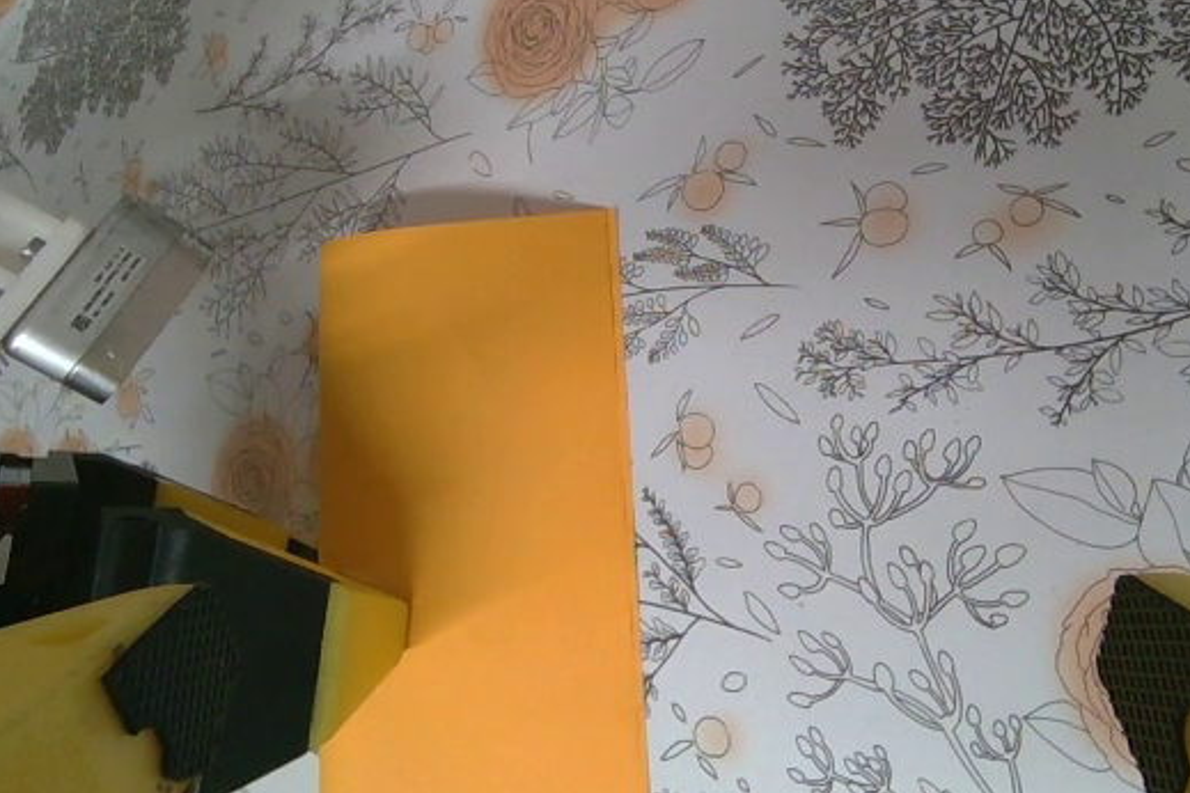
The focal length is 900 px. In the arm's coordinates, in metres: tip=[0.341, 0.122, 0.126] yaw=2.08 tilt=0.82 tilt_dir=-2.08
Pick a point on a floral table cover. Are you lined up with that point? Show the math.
Floral table cover: at (959, 53)
Where the gripper would land if lowered vertically: (924, 551)
Error right in the image ~ 0.018 m
Error up in the image ~ 0.109 m
Image right, in the arm's axes = (cos(yaw), sin(yaw)) = (cos(2.08), sin(2.08)) = (-0.487, 0.873)
Image up, in the arm's axes = (-sin(yaw), cos(yaw)) = (-0.873, -0.487)
Move = error right * image right + error up * image up = 0.018 * (-0.487, 0.873) + 0.109 * (-0.873, -0.487) = (-0.104, -0.037) m
Target = tip + move = (0.341, 0.122) + (-0.104, -0.037) = (0.237, 0.085) m
Length of the move = sqrt((-0.104)**2 + (-0.037)**2) = 0.110 m
Lined up (within 0.02 m)? 0.110 >= 0.02, so no
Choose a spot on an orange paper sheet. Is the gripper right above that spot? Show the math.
Orange paper sheet: at (475, 443)
Where the gripper would land if lowered vertically: (924, 551)
Error right in the image ~ -0.113 m
Error up in the image ~ 0.027 m
Image right, in the arm's axes = (cos(yaw), sin(yaw)) = (cos(2.08), sin(2.08)) = (-0.487, 0.873)
Image up, in the arm's axes = (-sin(yaw), cos(yaw)) = (-0.873, -0.487)
Move = error right * image right + error up * image up = -0.113 * (-0.487, 0.873) + 0.027 * (-0.873, -0.487) = (0.031, -0.112) m
Target = tip + move = (0.341, 0.122) + (0.031, -0.112) = (0.372, 0.010) m
Length of the move = sqrt(0.031**2 + (-0.112)**2) = 0.116 m
Lined up (within 0.02 m)? 0.116 >= 0.02, so no
